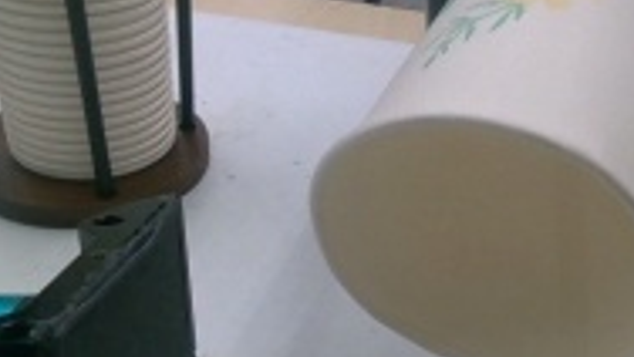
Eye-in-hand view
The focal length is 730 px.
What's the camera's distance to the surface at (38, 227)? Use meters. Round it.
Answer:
0.31
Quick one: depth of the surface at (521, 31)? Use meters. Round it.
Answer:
0.12
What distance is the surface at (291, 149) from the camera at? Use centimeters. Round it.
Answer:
38
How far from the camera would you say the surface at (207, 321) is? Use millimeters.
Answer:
269
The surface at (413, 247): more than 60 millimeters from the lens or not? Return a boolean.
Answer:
true
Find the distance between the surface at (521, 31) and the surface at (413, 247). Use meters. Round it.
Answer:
0.04
